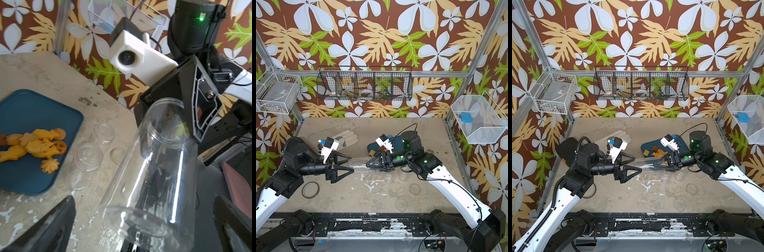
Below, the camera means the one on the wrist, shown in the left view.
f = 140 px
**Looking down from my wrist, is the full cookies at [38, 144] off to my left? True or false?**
True.

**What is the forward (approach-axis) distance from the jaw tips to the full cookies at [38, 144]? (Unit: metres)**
Something like 0.24 metres.

